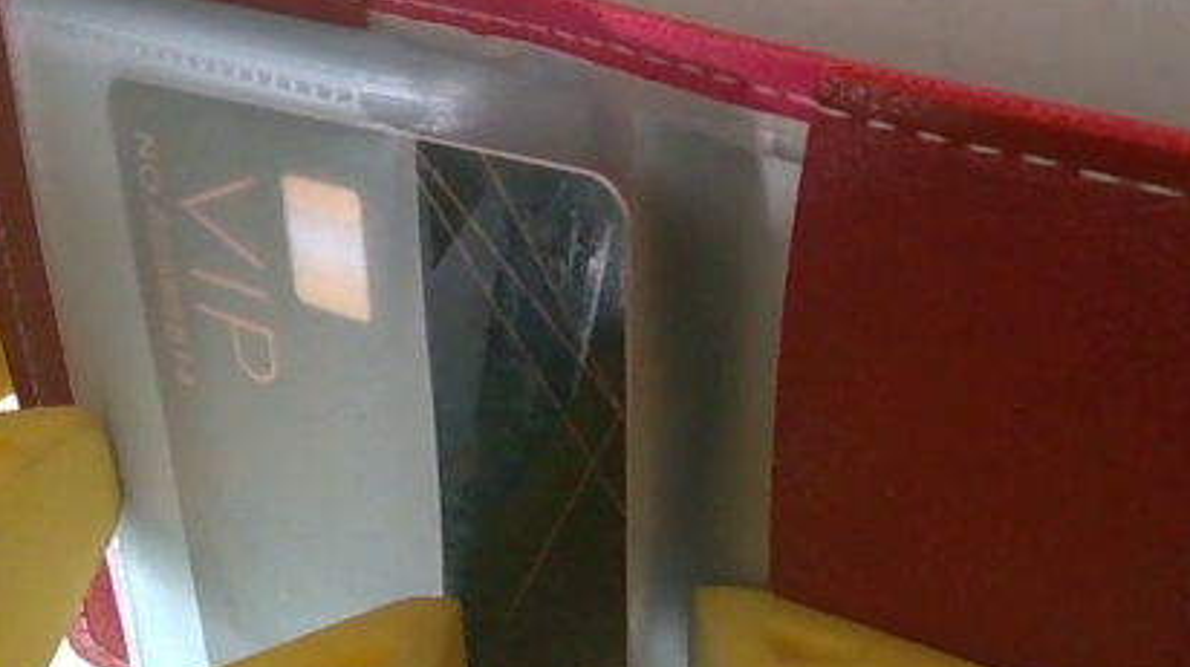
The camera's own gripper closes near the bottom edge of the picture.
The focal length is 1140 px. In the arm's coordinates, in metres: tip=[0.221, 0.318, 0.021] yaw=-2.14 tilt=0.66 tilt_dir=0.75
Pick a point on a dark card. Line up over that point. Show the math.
Dark card: pixel (538, 394)
Where the gripper would land: (576, 652)
Gap right in the image ≈ -0.001 m
Gap up in the image ≈ 0.024 m
Image right, in the arm's axes = (cos(yaw), sin(yaw)) = (cos(-2.14), sin(-2.14)) = (-0.539, -0.842)
Image up, in the arm's axes = (-sin(yaw), cos(yaw)) = (0.842, -0.539)
Move = gap right * image right + gap up * image up = -0.001 * (-0.539, -0.842) + 0.024 * (0.842, -0.539) = (0.021, -0.012) m
Target = tip + move = (0.221, 0.318) + (0.021, -0.012) = (0.242, 0.306) m
Distance to move = sqrt(0.021^2 + (-0.012)^2) = 0.024 m
Lined up already (within 0.02 m)? 0.024 >= 0.02, so no
